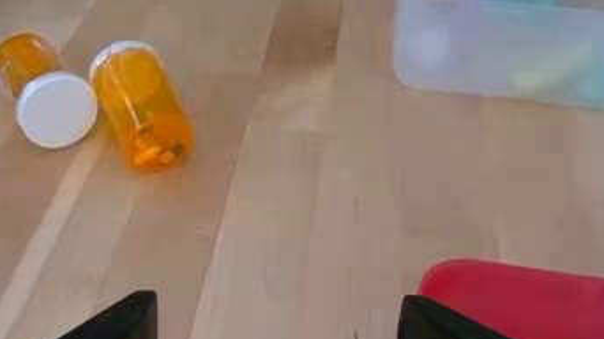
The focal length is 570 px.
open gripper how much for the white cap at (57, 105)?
4.5 cm
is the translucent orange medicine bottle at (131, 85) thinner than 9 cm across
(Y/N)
Y
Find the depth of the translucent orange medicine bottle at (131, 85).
31.7 cm
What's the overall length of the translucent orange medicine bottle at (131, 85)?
7.5 cm
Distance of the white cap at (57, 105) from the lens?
31.9 cm
